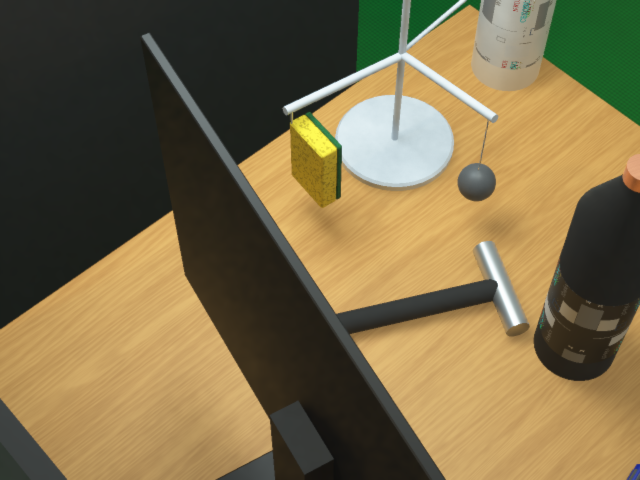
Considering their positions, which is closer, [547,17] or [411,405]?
[411,405]

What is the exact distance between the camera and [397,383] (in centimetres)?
116.3

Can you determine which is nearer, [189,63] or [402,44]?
[402,44]

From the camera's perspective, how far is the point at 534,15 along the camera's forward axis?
128.9cm

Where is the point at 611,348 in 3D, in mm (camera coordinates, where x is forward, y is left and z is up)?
(1116, -296, -110)

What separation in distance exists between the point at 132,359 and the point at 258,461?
0.606 ft

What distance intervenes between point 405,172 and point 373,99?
12.0 centimetres

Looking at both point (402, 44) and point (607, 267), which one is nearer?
point (607, 267)

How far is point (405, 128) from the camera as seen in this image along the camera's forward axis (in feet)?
4.41

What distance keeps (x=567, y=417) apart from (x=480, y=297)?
0.518 feet

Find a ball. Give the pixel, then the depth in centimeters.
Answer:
[476,182], 120.0 centimeters

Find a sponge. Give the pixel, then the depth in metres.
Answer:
(316, 159), 1.161 metres

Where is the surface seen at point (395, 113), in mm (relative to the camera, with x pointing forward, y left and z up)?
(1291, -89, 149)

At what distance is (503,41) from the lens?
1.33 meters

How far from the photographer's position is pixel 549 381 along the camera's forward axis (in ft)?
3.82

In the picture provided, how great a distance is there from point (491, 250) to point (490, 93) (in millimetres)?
260

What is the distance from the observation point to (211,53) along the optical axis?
5.018 ft

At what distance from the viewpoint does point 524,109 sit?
1.38m

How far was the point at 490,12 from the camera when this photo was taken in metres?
1.31
